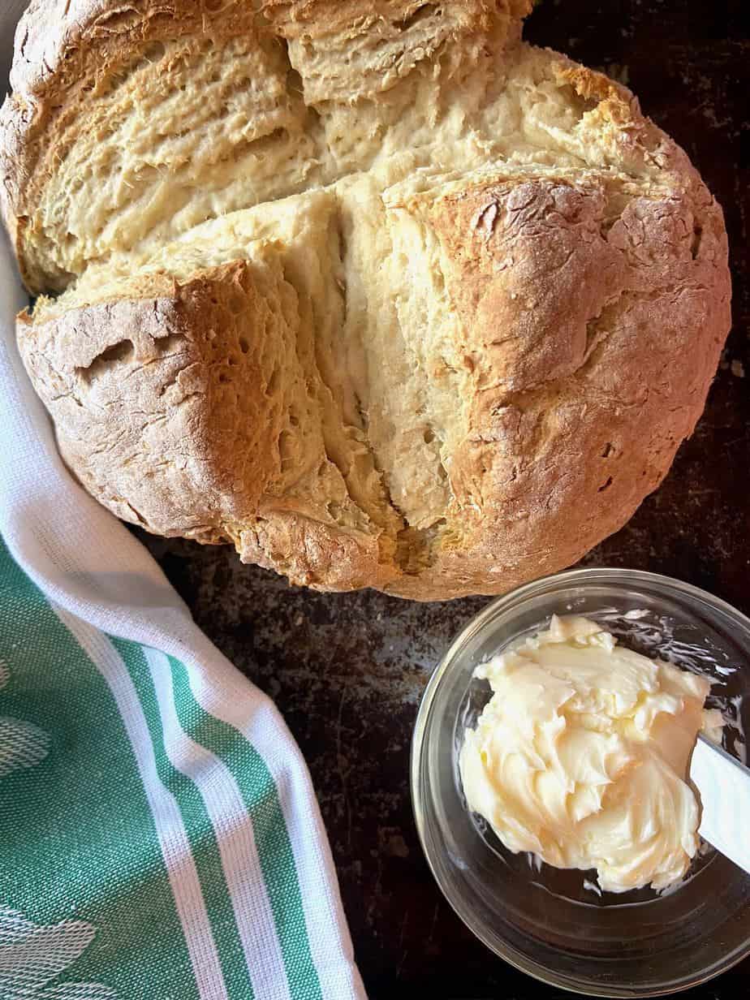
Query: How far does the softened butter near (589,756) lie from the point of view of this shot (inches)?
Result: 13.9
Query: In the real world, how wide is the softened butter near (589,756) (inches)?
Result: 2.8
